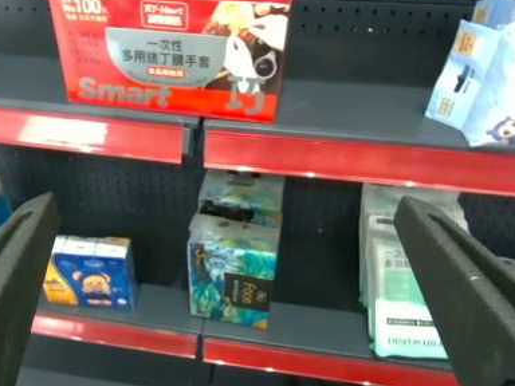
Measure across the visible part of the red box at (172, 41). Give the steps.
True size ≈ 23.4 cm
Opposite edges: (55, 29), (284, 54)
Size in the image = sqrt((284 - 55)^2 + (54 - 29)^2) = 230 px
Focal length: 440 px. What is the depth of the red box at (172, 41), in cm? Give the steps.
Depth = focal length * true size / size in the image = 440 * 23.4 / 230 = 44.8 cm
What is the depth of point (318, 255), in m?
0.883
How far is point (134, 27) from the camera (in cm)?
43.5
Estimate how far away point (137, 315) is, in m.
0.756
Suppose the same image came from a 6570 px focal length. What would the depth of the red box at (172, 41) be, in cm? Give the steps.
Depth = focal length * true size / size in the image = 6570 * 23.4 / 230 = 668.4 cm
